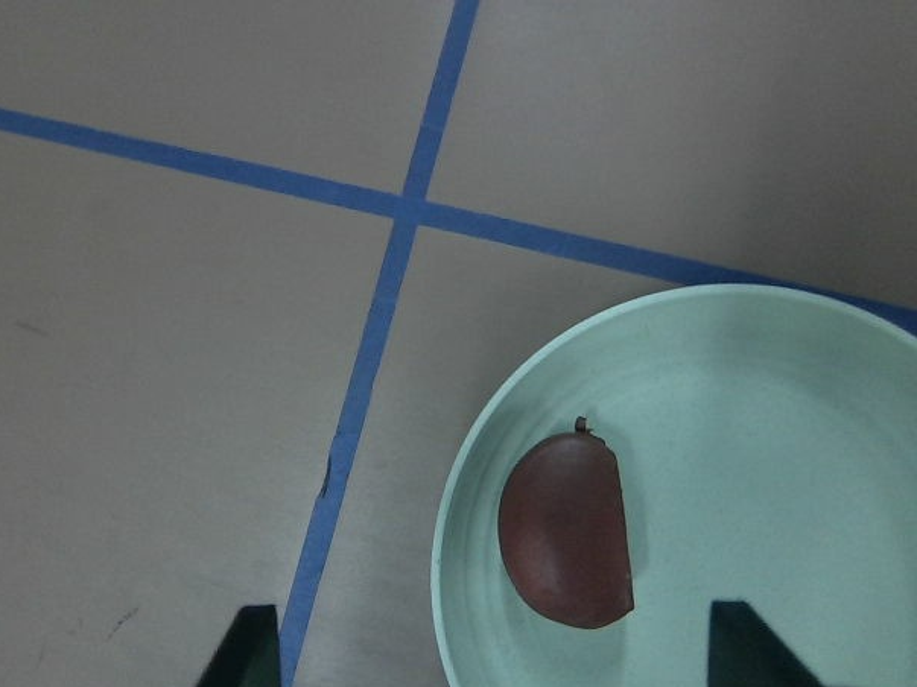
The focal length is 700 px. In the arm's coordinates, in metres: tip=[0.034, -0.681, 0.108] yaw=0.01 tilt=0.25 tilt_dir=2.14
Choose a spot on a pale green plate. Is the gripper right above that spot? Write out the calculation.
Pale green plate: pixel (753, 409)
Going straight down, the gripper lands at: (502, 568)
Error right in the image ≈ 0.090 m
Error up in the image ≈ 0.050 m
Image right, in the arm's axes = (cos(yaw), sin(yaw)) = (cos(0.01), sin(0.01)) = (1.000, 0.010)
Image up, in the arm's axes = (-sin(yaw), cos(yaw)) = (-0.010, 1.000)
Move = error right × image right + error up × image up = 0.090 × (1.000, 0.010) + 0.050 × (-0.010, 1.000) = (0.089, 0.051) m
New position = tip + move = (0.034, -0.681) + (0.089, 0.051) = (0.123, -0.630) m
Distance to move = √(0.089² + 0.051²) = 0.103 m
Lined up (within 0.02 m)? 0.103 ≥ 0.02, so no
